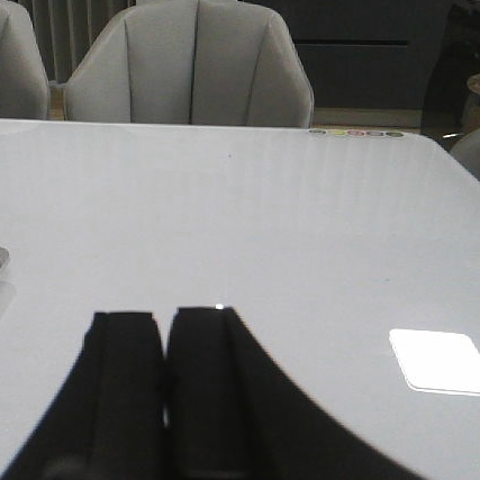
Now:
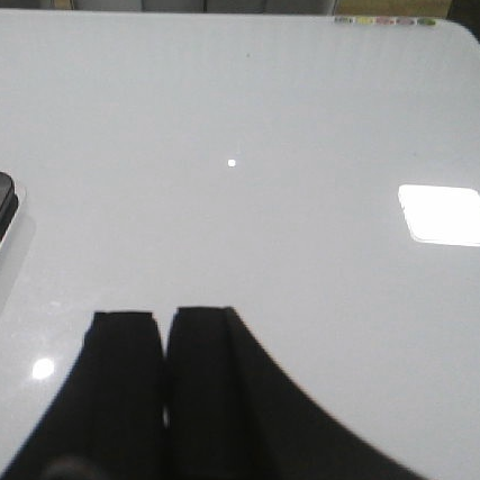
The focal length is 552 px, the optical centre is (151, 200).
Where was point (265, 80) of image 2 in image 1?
[247, 174]
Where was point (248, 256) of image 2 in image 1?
hidden
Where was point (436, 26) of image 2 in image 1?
[404, 137]
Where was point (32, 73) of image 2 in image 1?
[23, 166]
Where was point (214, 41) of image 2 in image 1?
[197, 144]
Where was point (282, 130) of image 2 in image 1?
[265, 214]
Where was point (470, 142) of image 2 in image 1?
[447, 226]
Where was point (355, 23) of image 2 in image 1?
[329, 134]
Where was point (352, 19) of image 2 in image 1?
[325, 131]
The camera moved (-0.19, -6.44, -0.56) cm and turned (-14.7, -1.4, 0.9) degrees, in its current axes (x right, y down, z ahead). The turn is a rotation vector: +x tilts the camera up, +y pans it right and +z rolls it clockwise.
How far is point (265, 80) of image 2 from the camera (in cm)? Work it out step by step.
In image 1: (247, 174)
Lens distortion: small
With the camera's turn undone = (247, 174) rotated by (14.7, 1.4, -0.9) degrees = (264, 25)
Disparity in y = 25 − 80 = -55 px
Pixels from centre = 25 − 200 = -175 px
Depth = (focal length × move down − pixels from centre × move ahead) / disparity = (552 × (-6.44) − (-175) × (-0.56)) / (-55) = (-3554.88 − 98) / (-55) = -3652.88 / (-55) = 66.4 cm
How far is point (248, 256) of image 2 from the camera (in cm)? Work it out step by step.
In image 1: hidden, so can't triangulate
Depth ≈ 43.9 cm
